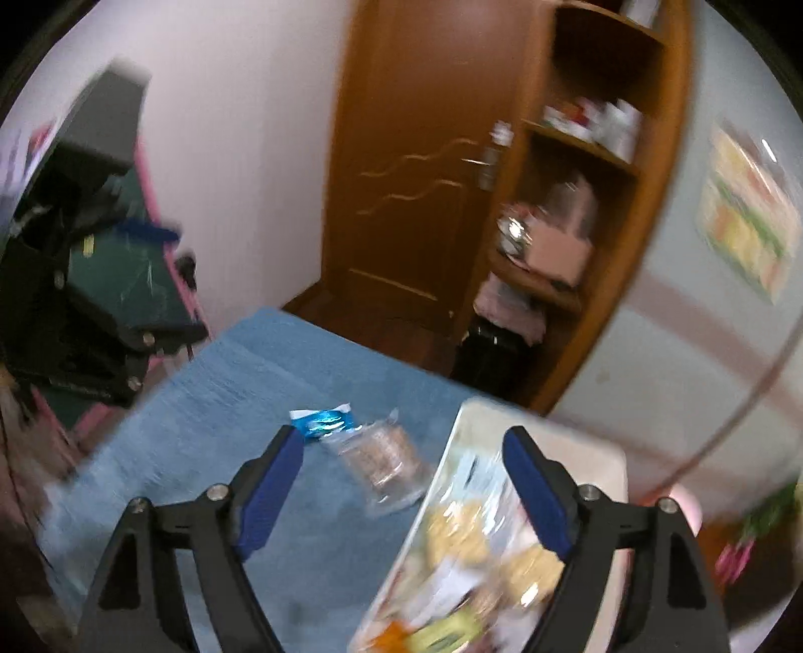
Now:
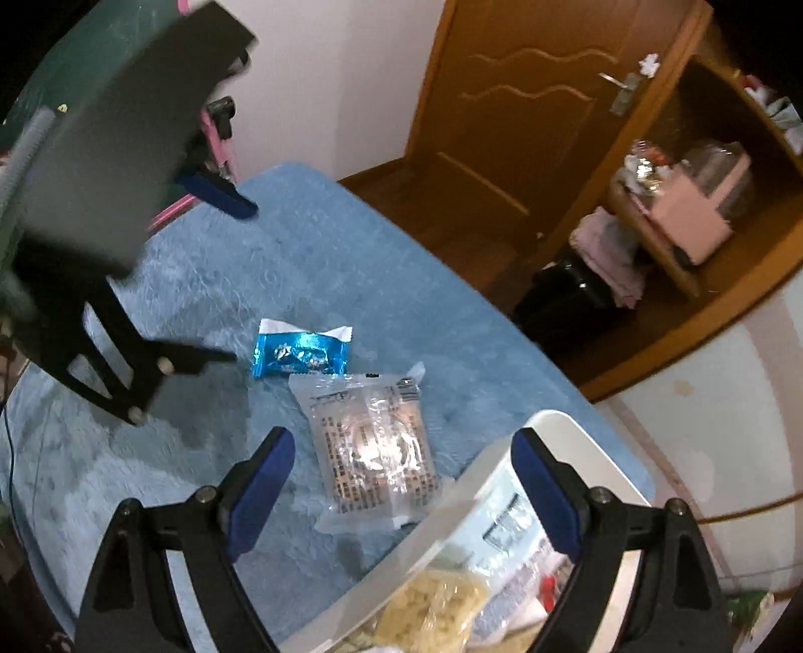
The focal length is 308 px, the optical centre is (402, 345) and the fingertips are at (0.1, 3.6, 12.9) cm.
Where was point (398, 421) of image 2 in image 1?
[393, 442]
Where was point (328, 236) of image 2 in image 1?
[311, 353]
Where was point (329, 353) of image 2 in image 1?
[340, 420]
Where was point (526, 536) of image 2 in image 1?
[493, 479]
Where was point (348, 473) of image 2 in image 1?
[374, 479]
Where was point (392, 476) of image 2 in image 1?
[400, 473]
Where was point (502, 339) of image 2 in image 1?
[437, 388]
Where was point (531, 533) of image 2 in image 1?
[496, 476]
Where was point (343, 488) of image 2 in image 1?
[375, 487]
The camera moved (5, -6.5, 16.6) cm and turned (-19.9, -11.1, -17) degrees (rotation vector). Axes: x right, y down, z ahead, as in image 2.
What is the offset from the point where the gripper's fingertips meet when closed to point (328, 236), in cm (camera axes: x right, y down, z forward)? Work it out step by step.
In image 1: (311, 353)
Lens distortion: small
With the camera's turn undone = (311, 353) rotated by (19.9, 11.1, 17) degrees = (387, 226)
Parallax in x = 387 - 328 = 59 px
Pixels from centre = 387 - 402 = -15 px
Depth = (focal length × move right - pixels from centre × move ahead) / parallax = (308 × 5 - (-15) × 16.6) / 59 = (1540 - (-249)) / 59 = 1789 / 59 = 30.3 cm
Right of the camera ≈ -7.7 cm
Down from the camera ≈ -11.5 cm
Offset = (right, down, depth) - fingertips = (-7.7, -11.5, 30.3) - (0.1, 3.6, 12.9) = (-7.8, -15.1, 17.4) cm
Between the fingers? no
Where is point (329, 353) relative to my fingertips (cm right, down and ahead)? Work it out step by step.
In image 1: (340, 420)
Lens distortion: small
With the camera's turn undone = (340, 420) rotated by (19.9, 11.1, 17) degrees = (398, 300)
Parallax in x = 398 - 329 = 69 px
Pixels from centre = 398 - 402 = -4 px
Depth = (focal length × move right - pixels from centre × move ahead) / parallax = (308 × 5 - (-4) × 16.6) / 69 = (1540 - (-66.4)) / 69 = 1606.4 / 69 = 23.3 cm
Right of the camera = (x - centre x) × depth / focal length = (329 - 402) × 23.3 / 308 = -5.5 cm
Down from the camera = (y - centre y) × depth / focal length = (353 - 345) × 23.3 / 308 = 0.6 cm
Offset = (right, down, depth) - fingertips = (-5.5, 0.6, 23.3) - (0.1, 3.6, 12.9) = (-5.6, -3.0, 10.4) cm
Between the fingers? no
